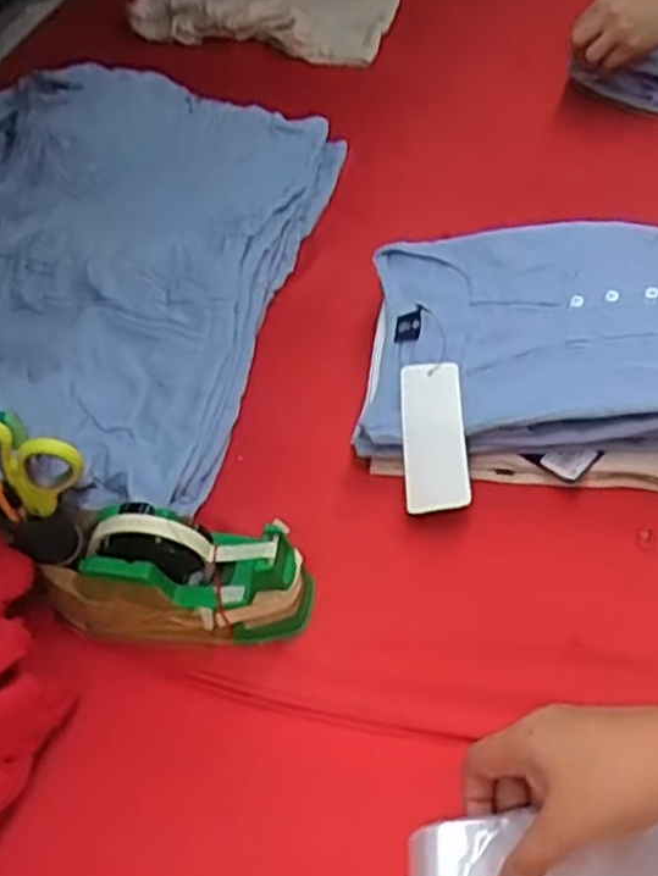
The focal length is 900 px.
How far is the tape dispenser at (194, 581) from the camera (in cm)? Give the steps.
Edges: (40, 567), (313, 604)
Real span ~ 19.3 cm
Span in the image = sqrt((313 - 40)**2 + (604 - 567)**2) = 275 px
Depth = focal length * real span / span in the image = 900 * 19.3 / 275 = 63.2 cm
